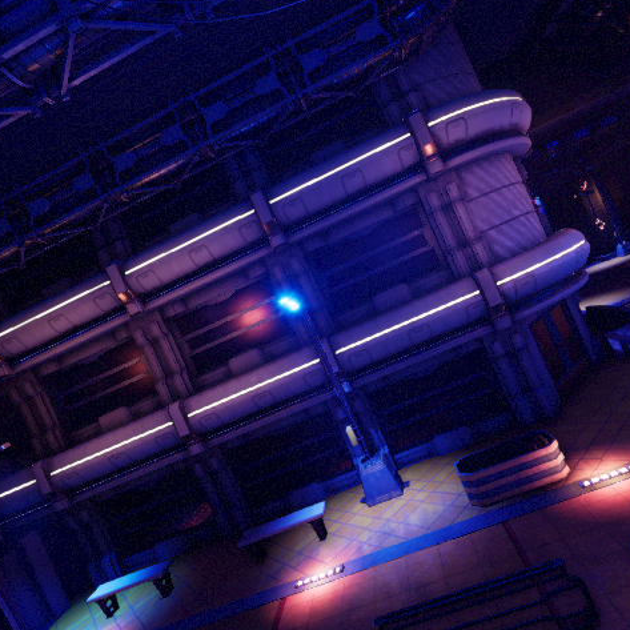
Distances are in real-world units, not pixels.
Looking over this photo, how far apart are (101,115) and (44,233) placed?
3.56 m

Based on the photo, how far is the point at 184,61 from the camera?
1104 cm

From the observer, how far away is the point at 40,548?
544 inches

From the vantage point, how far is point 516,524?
833 cm

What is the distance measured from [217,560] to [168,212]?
35.6 ft

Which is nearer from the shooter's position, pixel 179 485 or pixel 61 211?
pixel 61 211

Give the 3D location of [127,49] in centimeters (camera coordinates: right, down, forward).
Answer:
(-274, -387, 636)

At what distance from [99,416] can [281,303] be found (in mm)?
8702

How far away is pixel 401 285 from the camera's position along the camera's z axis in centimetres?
1274

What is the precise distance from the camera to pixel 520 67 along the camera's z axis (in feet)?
63.7

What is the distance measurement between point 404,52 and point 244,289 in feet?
25.8

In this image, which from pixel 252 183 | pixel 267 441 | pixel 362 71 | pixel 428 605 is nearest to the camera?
pixel 428 605

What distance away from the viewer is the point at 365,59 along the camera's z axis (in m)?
9.36

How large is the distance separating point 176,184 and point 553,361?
12224 millimetres

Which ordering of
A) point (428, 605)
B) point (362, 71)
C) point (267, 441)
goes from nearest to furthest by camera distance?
point (428, 605)
point (362, 71)
point (267, 441)

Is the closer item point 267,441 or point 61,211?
point 61,211

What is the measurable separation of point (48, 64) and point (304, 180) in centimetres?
693

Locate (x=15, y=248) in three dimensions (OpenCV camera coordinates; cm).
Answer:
(-775, -171, 1125)

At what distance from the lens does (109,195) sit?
10.3m

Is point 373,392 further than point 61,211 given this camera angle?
Yes

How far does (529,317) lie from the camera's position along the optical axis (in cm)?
1282

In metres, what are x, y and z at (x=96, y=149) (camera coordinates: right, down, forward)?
(-5.20, -3.93, 10.36)

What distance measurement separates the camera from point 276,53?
9650 mm
